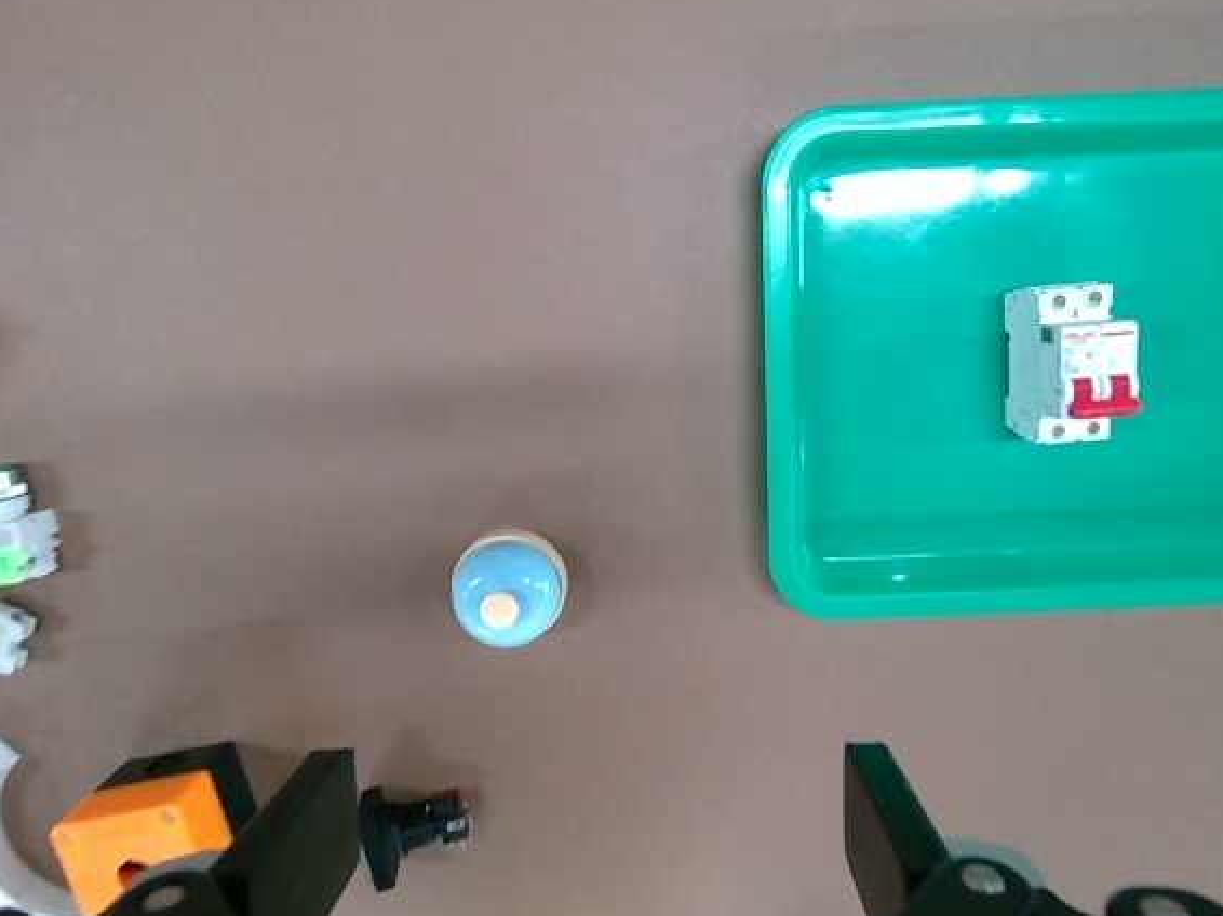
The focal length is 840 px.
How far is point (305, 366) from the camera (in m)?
0.456
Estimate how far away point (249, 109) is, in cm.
42.8
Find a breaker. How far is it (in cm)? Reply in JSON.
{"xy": [1074, 383], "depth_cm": 38.8}
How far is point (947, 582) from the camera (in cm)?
46.3
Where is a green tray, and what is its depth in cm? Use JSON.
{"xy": [906, 214], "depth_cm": 43.8}
